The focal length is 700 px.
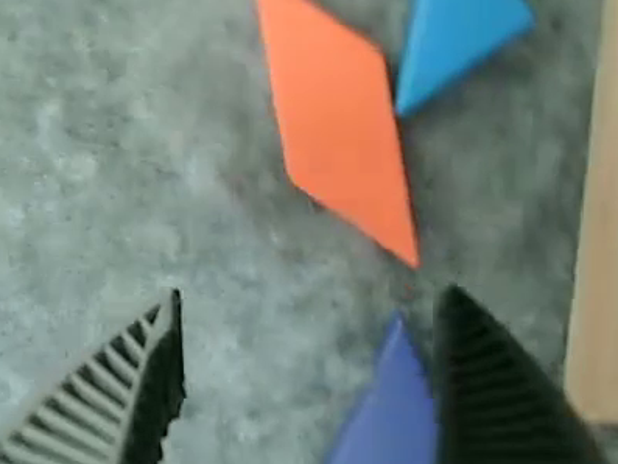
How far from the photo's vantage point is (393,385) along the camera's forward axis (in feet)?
0.544

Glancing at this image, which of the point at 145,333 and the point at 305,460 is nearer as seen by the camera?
the point at 145,333

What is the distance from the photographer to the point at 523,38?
0.532 feet

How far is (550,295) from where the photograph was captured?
0.166m

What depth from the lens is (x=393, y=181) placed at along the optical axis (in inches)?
6.22

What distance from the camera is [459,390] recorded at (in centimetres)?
10.0

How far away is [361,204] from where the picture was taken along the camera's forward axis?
0.158 metres

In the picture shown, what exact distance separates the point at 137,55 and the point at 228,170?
0.035m

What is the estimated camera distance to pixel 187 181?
16.6cm

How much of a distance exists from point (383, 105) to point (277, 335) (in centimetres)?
5.9

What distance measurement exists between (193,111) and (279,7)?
0.031 meters

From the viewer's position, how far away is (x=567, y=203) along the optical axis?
0.540ft

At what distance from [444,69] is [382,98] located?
0.047 ft

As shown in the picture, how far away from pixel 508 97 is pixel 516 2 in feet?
0.069

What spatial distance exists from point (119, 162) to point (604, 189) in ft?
0.361

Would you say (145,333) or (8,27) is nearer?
(145,333)

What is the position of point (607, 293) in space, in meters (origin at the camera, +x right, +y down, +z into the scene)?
(0.065, 0.013, 0.159)

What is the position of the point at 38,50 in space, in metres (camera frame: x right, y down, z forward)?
(-0.065, -0.044, 0.165)

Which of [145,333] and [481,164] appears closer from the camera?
[145,333]

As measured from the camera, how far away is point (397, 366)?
6.49 inches

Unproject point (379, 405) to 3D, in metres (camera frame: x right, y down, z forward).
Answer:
(0.016, 0.041, 0.167)
